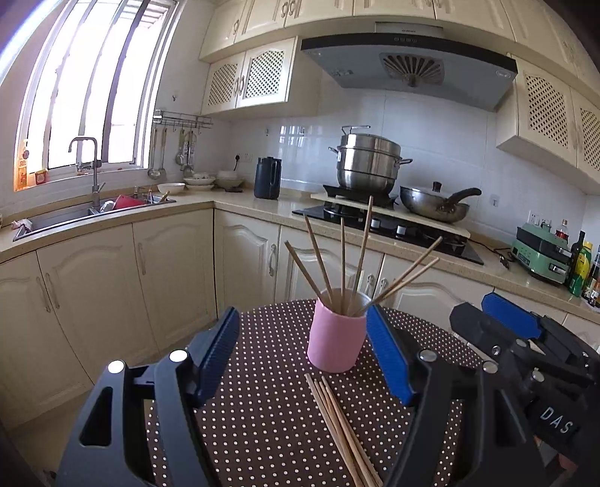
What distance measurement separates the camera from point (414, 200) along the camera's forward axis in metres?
0.80

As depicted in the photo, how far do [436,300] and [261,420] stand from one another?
2.162 ft

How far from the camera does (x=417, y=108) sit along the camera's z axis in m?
0.97

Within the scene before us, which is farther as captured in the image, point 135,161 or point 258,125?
point 258,125

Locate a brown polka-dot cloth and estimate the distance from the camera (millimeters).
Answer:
[270, 420], 223 millimeters

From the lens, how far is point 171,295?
948 mm

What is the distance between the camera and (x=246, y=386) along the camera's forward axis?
0.27 m

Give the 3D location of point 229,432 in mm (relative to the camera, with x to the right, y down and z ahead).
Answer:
(-83, 209, 196)

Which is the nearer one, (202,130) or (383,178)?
(383,178)

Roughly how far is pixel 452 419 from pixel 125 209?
114.3 centimetres

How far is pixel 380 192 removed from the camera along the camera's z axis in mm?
909

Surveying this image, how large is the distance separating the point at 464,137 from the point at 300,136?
1.01 metres

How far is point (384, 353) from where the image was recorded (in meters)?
0.09

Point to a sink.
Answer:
(94, 214)

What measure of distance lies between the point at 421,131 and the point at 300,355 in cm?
122.8

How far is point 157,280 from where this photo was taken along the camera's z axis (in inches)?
34.03

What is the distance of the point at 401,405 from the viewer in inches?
9.89

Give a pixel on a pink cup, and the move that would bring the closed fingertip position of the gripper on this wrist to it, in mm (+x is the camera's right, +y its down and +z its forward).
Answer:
(336,344), offset (47, 89, 158)

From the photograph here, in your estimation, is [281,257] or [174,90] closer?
[281,257]

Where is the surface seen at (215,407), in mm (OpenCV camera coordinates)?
(-108, 194, 225)
